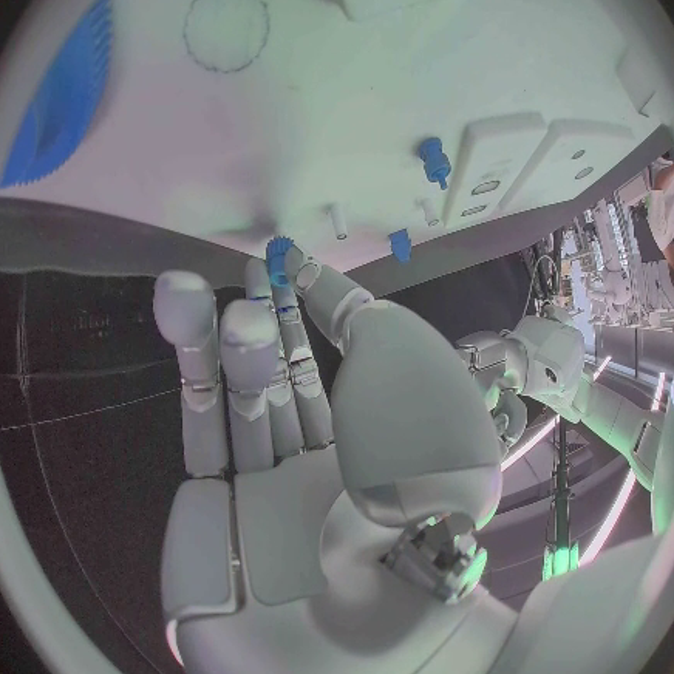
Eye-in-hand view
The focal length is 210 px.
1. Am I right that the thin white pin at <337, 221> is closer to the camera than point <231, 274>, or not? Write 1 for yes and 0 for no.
1
